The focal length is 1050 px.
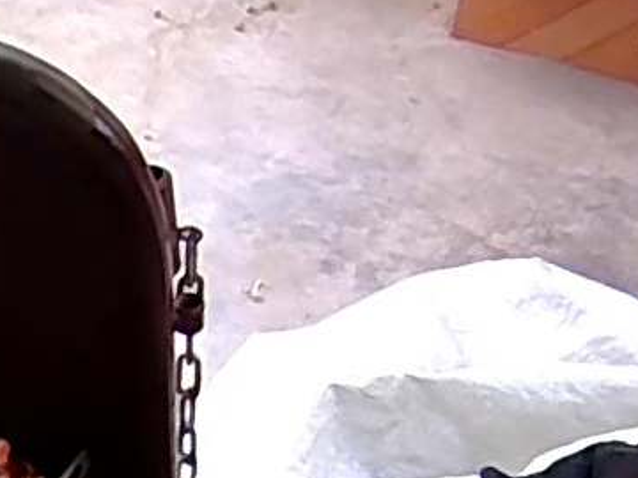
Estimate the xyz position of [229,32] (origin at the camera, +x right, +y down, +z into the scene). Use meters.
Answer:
(-0.148, -0.339, 1.727)

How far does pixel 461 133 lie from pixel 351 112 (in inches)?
6.31

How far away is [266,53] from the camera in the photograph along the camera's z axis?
166.6 cm

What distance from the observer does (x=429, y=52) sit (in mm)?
1683

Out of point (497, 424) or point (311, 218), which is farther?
point (311, 218)

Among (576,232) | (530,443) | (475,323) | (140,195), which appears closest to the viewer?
(140,195)

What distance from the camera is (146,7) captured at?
1774mm

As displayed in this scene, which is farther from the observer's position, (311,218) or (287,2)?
(287,2)

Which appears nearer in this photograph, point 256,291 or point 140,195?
point 140,195

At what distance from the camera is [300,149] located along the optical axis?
147.7 cm

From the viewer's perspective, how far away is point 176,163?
4.676 feet

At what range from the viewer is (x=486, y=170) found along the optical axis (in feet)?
4.781

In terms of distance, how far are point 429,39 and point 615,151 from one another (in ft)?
1.297

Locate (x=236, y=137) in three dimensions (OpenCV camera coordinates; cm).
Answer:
(-11.8, -14.6, 150.1)

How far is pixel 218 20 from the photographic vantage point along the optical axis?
5.781 feet

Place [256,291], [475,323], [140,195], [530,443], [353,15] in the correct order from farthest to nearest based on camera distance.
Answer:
[353,15] → [256,291] → [475,323] → [530,443] → [140,195]

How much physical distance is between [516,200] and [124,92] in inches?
22.90

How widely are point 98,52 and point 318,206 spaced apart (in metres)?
0.499

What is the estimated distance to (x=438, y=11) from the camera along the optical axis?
1.750m

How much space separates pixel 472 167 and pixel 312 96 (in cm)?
26.8

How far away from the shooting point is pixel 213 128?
1516mm

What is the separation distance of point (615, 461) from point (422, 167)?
1.107 m

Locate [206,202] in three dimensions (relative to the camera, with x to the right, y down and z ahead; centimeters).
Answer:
(-14.5, -4.7, 134.3)
